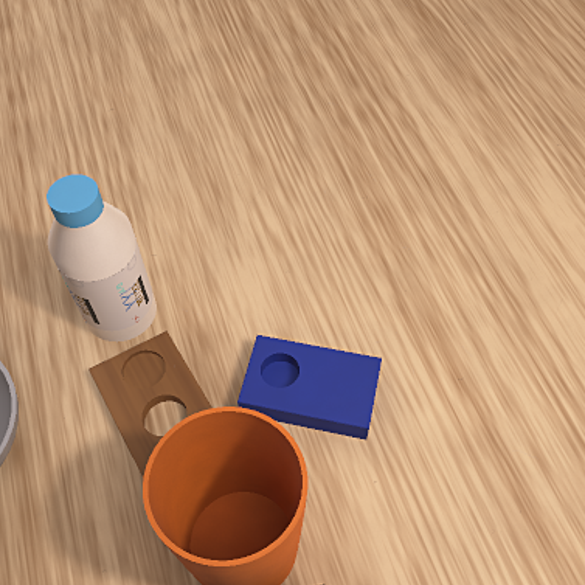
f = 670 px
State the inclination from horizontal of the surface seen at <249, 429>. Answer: about 88°
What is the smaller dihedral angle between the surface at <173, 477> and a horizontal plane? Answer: about 88°
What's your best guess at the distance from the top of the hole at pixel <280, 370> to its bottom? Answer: about 0.01 m
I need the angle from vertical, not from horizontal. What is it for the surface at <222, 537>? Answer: about 90°
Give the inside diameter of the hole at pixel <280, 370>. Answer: about 0.03 m
